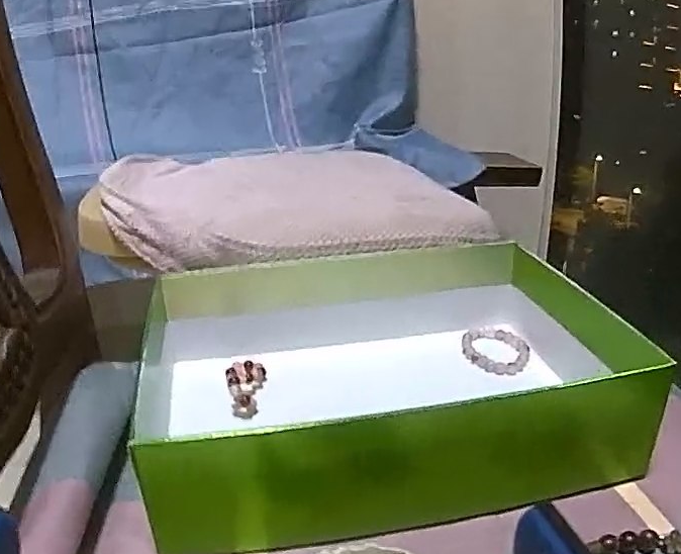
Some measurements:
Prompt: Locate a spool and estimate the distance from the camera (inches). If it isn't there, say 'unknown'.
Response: unknown

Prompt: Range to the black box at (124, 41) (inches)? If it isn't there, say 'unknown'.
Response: unknown

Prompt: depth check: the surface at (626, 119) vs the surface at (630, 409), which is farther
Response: The surface at (626, 119).

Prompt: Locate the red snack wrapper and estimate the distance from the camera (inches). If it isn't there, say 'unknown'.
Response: unknown

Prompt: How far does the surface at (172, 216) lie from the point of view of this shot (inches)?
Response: 20.7 inches.

